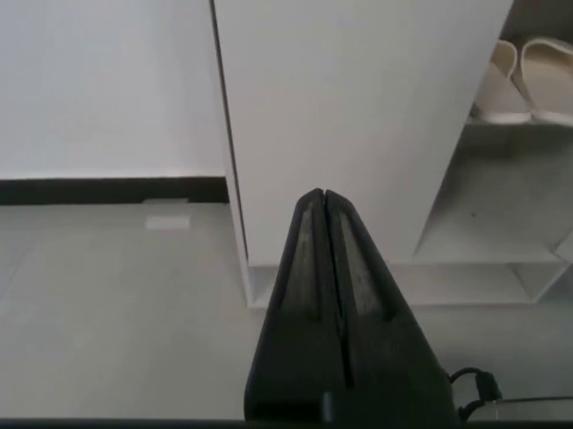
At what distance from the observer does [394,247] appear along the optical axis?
1.555ft

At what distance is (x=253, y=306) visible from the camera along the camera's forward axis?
0.529 meters

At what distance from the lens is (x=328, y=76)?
1.023ft

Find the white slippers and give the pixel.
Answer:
[533,78]

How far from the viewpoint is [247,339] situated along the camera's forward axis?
515 mm
